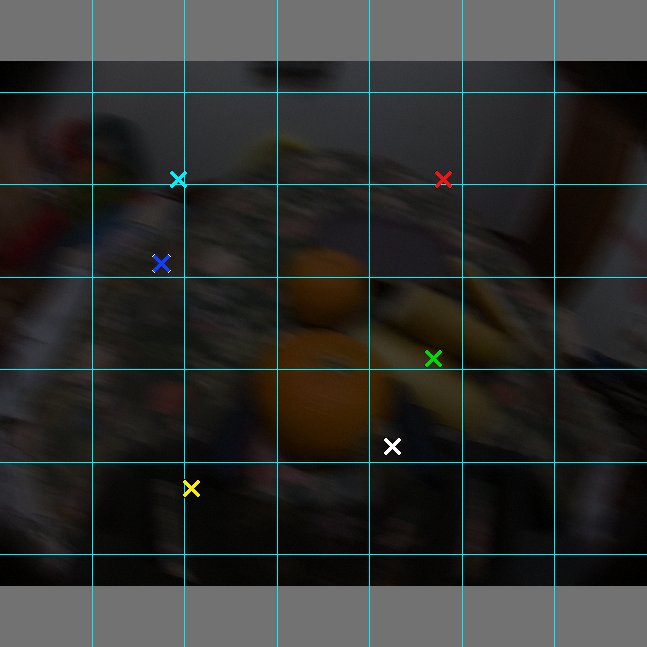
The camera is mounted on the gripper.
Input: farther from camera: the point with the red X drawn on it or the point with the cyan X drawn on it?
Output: the point with the red X drawn on it
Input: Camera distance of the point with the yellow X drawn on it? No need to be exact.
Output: 5 centimeters
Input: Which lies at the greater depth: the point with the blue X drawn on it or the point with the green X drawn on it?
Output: the point with the blue X drawn on it
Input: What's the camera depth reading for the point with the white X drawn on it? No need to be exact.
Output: 13 centimeters
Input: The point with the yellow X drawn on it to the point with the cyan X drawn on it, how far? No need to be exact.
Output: 167 centimeters
